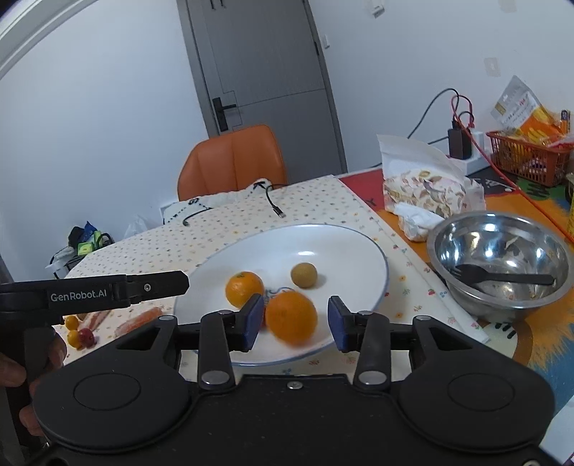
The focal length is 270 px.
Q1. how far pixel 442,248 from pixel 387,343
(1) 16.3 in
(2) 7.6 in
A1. 2

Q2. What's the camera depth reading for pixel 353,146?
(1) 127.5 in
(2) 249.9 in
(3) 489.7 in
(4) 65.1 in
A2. 4

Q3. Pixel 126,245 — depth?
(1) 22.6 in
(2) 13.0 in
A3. 1

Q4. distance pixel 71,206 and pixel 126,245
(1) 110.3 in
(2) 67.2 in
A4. 2

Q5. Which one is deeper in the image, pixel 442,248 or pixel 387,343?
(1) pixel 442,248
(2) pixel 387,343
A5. 1

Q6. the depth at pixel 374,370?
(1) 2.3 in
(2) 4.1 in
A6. 1

